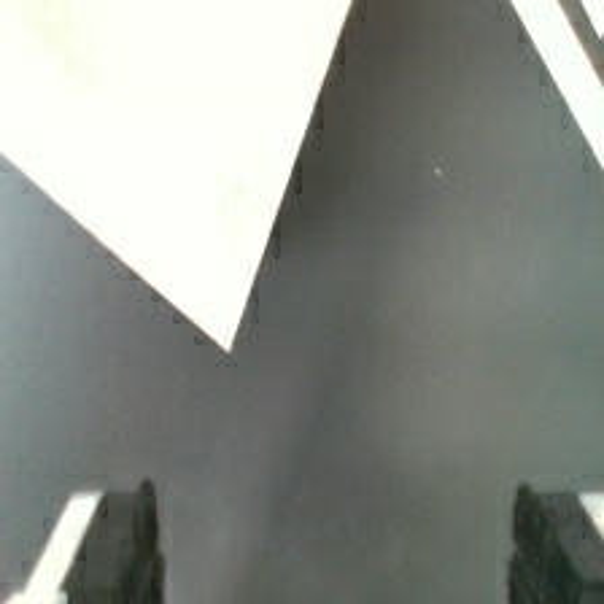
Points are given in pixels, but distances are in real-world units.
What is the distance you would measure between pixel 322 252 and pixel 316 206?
0.01 m

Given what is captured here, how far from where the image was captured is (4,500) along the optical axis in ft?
0.54

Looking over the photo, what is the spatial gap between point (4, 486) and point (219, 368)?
8.6cm

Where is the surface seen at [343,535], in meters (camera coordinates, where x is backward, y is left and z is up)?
(-0.188, -0.016, -0.059)

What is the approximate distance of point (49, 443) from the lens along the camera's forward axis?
0.16 m

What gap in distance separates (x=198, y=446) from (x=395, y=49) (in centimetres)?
11.3

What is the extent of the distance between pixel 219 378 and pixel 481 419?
11.2 cm

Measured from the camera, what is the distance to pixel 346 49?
0.491 ft

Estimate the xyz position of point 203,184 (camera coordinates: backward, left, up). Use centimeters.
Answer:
(-15.0, 3.6, 2.2)

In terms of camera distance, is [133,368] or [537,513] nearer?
[537,513]

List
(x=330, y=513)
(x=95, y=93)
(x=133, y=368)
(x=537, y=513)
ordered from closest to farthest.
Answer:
(x=537, y=513) < (x=95, y=93) < (x=133, y=368) < (x=330, y=513)

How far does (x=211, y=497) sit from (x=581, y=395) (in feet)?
0.53

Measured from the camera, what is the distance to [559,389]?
187 millimetres

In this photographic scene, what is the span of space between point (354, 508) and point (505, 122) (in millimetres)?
107

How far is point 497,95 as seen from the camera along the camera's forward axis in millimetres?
160

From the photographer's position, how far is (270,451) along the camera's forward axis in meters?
0.18

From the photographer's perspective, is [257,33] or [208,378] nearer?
[257,33]

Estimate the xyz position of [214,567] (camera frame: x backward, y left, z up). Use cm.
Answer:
(-18.3, 3.9, -6.5)

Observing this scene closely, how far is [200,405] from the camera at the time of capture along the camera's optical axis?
0.17 m

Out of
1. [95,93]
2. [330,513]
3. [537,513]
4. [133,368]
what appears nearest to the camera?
[537,513]

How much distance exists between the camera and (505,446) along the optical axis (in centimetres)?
18.9

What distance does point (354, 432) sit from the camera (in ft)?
0.59
